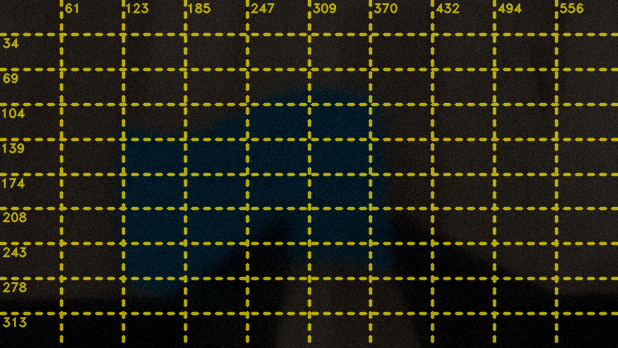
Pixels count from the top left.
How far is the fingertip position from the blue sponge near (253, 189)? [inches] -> 1.4 inches
